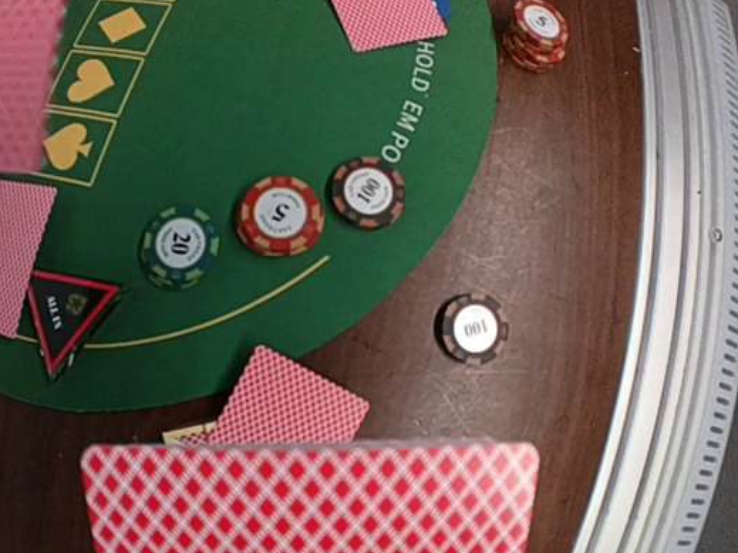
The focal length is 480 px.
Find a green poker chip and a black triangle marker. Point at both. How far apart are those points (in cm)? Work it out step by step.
Green poker chip: at (179, 246), depth ≈ 23.8 cm
Black triangle marker: at (68, 306), depth ≈ 23.7 cm
Gap in the image plane ≈ 6.9 cm
Depth gap = 23.8 - 23.7 = 0.1 cm
Total distance = √(gap in the image plane² + depth gap²) = √(6.9² + 0.1²) = 6.9 cm
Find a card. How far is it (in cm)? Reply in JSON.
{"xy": [12, 218], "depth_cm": 23.8}
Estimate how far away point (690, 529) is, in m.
0.262
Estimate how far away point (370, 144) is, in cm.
25.1
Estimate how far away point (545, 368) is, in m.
0.259
